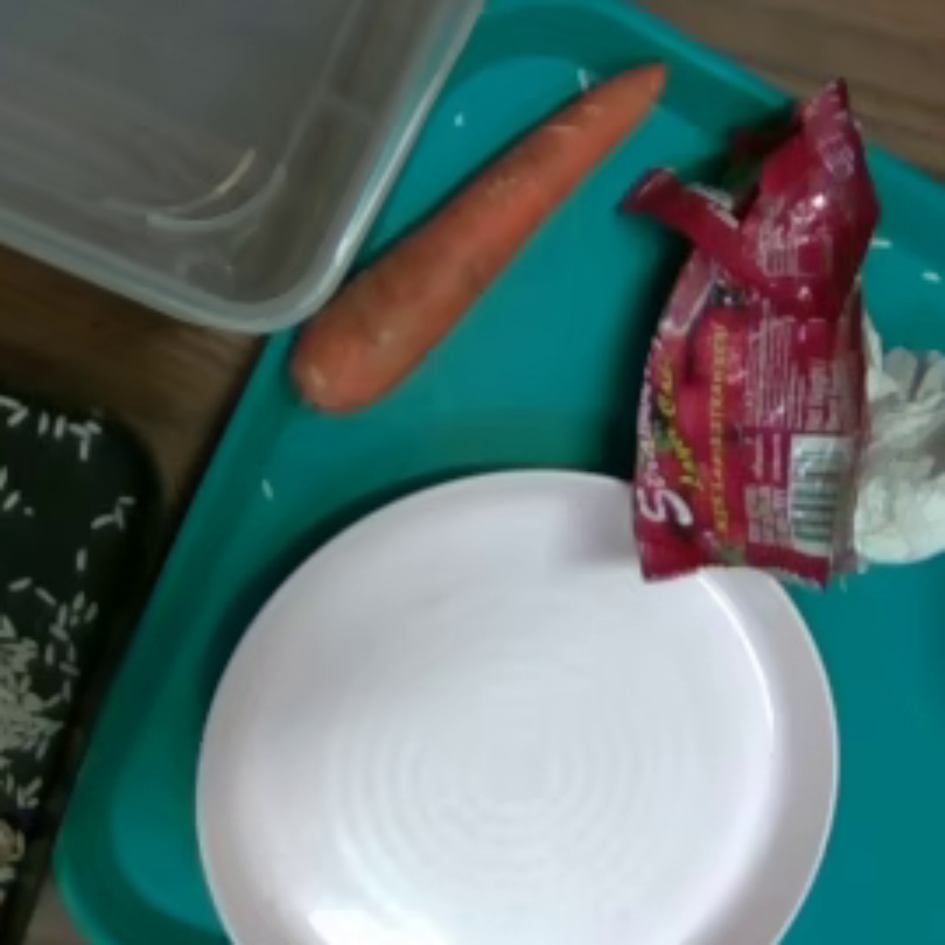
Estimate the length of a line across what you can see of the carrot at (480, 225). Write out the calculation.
Actual span ≈ 12.6 cm
Edges: (306, 400), (640, 66)
Span in the image = sqrt((640 - 306)^2 + (400 - 66)^2) = 472 px
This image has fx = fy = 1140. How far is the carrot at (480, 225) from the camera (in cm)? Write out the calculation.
Distance from the camera = focal length * actual span / span in the image = 1140 * 12.6 / 472 = 30.4 cm
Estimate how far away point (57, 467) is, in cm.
31.3
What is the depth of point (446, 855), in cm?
34.2
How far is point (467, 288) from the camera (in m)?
0.297
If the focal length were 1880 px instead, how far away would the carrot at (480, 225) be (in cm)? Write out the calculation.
Distance from the camera = focal length * actual span / span in the image = 1880 * 12.6 / 472 = 50.2 cm
